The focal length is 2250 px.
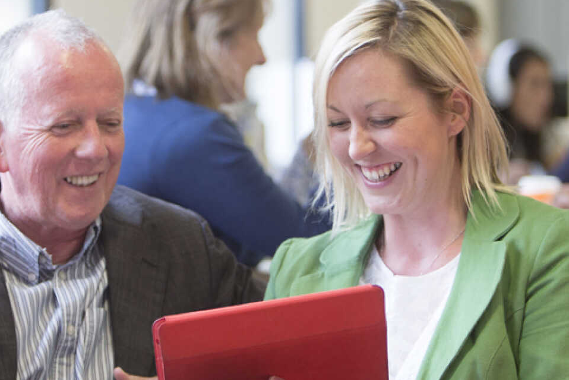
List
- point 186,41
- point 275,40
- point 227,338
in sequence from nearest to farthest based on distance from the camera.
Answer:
point 227,338
point 186,41
point 275,40

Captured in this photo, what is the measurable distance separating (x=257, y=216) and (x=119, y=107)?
153 centimetres

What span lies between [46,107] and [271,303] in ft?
2.59

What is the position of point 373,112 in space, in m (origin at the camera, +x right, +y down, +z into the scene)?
(0.13, -0.11, 3.33)

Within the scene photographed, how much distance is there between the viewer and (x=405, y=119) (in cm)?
331

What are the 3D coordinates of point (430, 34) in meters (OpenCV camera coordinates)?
(0.22, -0.23, 3.36)

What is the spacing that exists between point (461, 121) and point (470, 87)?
63 millimetres

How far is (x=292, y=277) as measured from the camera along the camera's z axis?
11.9 feet

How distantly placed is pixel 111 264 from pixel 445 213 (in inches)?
22.0

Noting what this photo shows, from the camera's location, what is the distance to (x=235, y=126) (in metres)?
5.21

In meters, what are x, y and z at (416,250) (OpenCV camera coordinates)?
(0.21, 0.09, 3.49)

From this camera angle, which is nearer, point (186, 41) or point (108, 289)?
point (108, 289)

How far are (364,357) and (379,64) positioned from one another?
57 cm

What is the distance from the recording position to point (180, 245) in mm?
3830

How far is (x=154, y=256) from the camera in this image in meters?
3.74

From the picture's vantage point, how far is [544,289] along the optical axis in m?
3.11

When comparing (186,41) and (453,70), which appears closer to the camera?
(453,70)

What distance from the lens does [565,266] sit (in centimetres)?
311

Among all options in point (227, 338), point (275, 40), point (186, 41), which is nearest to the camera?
point (227, 338)

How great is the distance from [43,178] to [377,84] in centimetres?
54

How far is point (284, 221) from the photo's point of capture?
5176 millimetres

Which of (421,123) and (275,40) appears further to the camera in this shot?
(275,40)

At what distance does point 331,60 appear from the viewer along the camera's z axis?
338 centimetres
